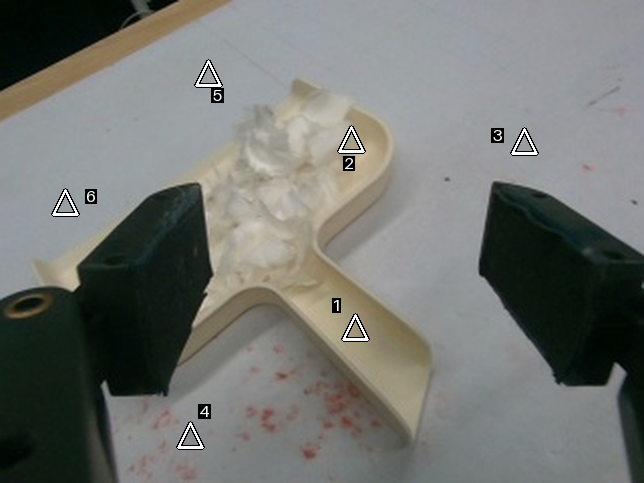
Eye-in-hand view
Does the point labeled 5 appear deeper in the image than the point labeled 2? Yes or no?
Yes.
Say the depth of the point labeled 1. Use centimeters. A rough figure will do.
The estimated depth of the point labeled 1 from the camera is 18cm.
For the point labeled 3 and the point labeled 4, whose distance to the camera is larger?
When the point labeled 3 and the point labeled 4 are compared by camera distance, the farther is the point labeled 3.
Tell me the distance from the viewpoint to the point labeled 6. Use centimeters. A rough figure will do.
The scene depth at the point labeled 6 is 26cm.
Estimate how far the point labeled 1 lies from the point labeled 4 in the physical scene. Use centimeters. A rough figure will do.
The vector from the point labeled 4 to the point labeled 1 has a length of 8cm.
